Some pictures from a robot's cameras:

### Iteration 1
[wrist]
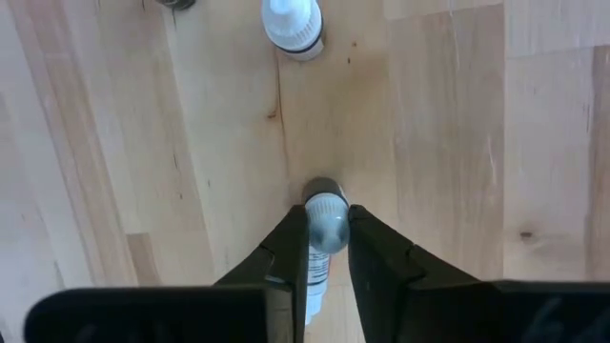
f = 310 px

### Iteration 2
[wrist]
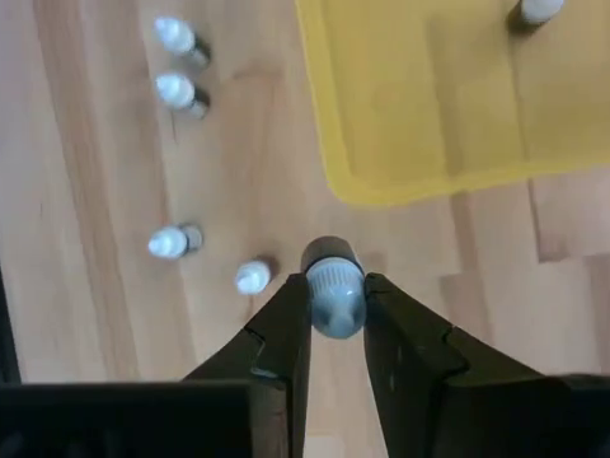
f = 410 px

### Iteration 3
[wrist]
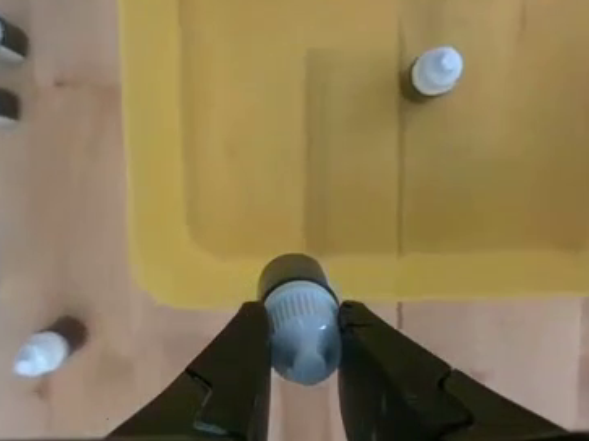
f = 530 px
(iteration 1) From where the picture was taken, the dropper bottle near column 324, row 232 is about 9.7 centimetres away.
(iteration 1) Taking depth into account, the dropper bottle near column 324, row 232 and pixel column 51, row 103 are 14.3 centimetres apart.
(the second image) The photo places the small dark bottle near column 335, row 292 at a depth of 10.0 centimetres.
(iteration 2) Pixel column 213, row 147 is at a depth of 26.9 centimetres.
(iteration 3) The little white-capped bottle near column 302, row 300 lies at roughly 10.4 centimetres from the camera.
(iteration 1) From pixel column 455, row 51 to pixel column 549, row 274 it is 10.6 centimetres.
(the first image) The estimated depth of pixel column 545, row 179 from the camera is 12.6 centimetres.
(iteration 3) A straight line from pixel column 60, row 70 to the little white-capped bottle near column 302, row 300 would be 20.7 centimetres long.
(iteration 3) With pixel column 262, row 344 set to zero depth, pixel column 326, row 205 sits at 17.1 centimetres.
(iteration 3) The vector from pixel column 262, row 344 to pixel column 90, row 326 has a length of 20.3 centimetres.
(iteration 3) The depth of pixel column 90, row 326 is 25.8 centimetres.
